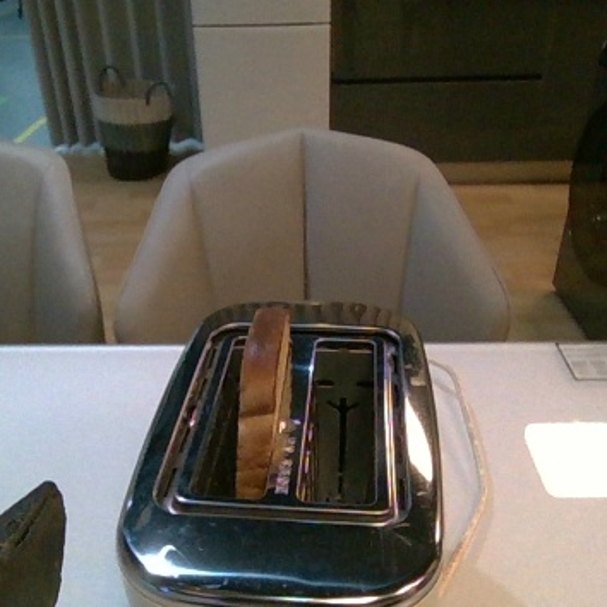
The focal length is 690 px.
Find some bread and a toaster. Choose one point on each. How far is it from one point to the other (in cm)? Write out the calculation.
Bread: at (266, 371), depth ~ 35.5 cm
Toaster: at (282, 606), depth ~ 27.7 cm
Offset in the image plane ~ 9.4 cm
Depth offset = 35.5 - 27.7 = 7.8 cm
Total distance = sqrt(offset in the image plane**2 + depth offset**2) = sqrt(9.4**2 + 7.8**2) = 12.2 cm
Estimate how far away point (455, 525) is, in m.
0.549
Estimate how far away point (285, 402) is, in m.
0.369
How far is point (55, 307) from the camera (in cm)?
91.3
